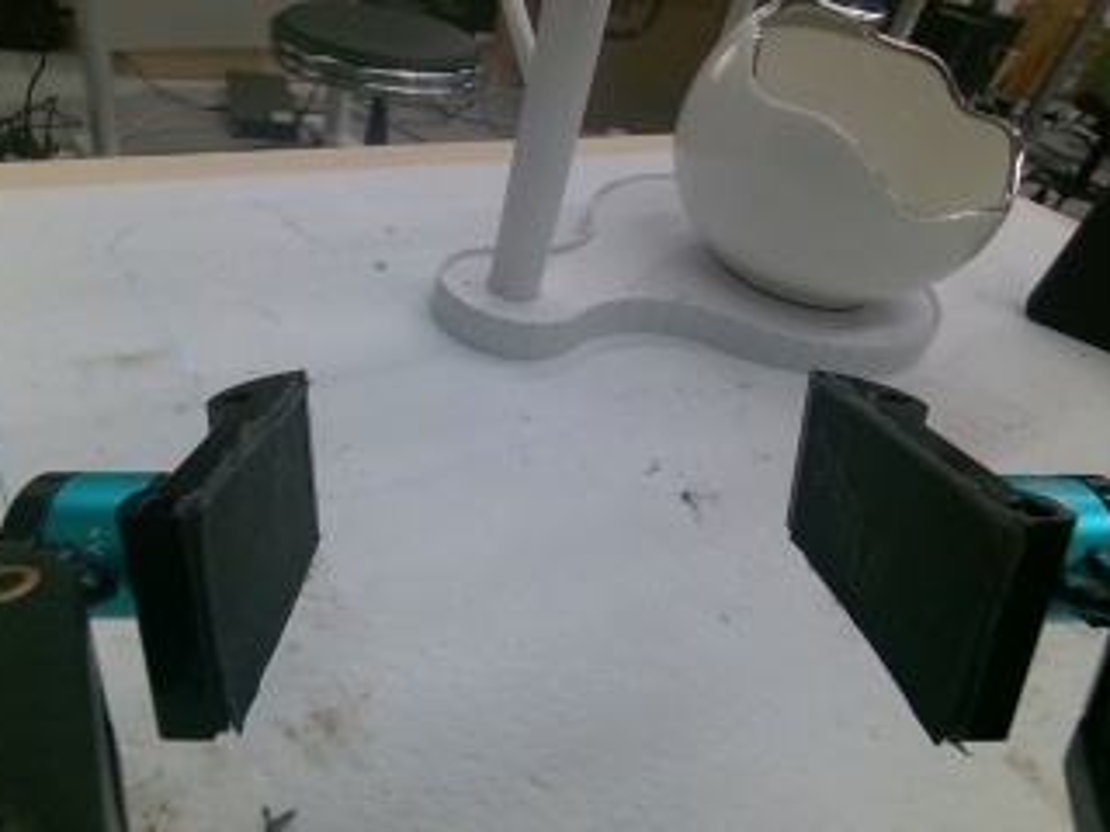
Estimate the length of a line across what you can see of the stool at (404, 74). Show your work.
Actual size: about 26.6 cm
Edges: (296, 74), (483, 74)
Size in pixels = 483 - 296 = 187 px
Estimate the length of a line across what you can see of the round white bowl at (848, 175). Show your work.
Actual size: about 12.5 cm
Edges: (692, 94), (987, 242)
Size in pixels = sqrt((987 - 692)^2 + (242 - 94)^2) = 330 px
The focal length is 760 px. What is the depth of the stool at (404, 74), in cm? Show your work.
Distance from the camera = focal length * actual size / size in pixels = 760 * 26.6 / 187 = 108.1 cm
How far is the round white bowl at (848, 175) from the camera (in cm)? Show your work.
Distance from the camera = focal length * actual size / size in pixels = 760 * 12.5 / 330 = 28.8 cm
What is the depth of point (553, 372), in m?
0.27
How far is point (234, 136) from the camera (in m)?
1.97
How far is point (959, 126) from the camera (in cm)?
32.7
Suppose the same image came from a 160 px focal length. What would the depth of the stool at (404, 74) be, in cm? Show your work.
Distance from the camera = focal length * actual size / size in pixels = 160 * 26.6 / 187 = 22.8 cm
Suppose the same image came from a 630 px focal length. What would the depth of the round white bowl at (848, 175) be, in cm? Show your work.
Distance from the camera = focal length * actual size / size in pixels = 630 * 12.5 / 330 = 23.9 cm
